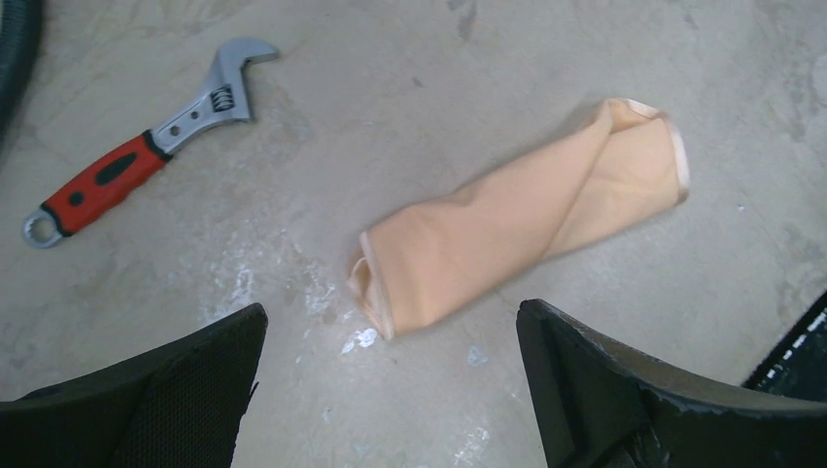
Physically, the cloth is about 11 in in length.
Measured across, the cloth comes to 3 in.
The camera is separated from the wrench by 13 in.
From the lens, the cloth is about 13 in away.
